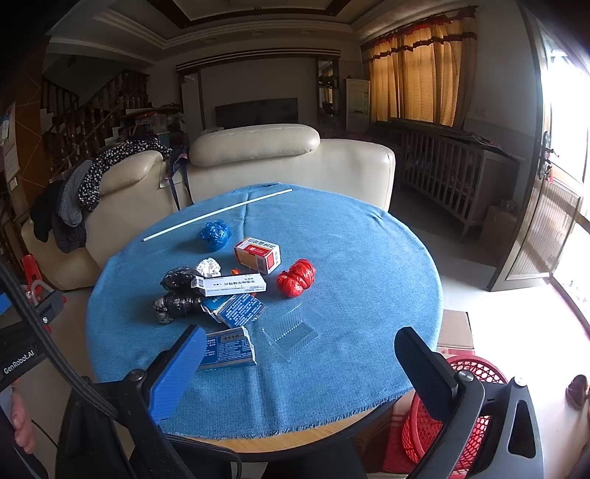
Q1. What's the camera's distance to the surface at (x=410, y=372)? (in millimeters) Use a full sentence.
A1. Along the camera's viewing axis, the surface at (x=410, y=372) is 85 millimeters out.

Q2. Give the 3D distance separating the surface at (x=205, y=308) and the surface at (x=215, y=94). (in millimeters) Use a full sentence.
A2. In the real scene, the surface at (x=205, y=308) and the surface at (x=215, y=94) are separated by 4751 millimeters, point to point.

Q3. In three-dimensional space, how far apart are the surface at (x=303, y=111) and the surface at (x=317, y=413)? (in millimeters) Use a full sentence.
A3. Going straight from the surface at (x=303, y=111) to the surface at (x=317, y=413) covers 4819 millimeters.

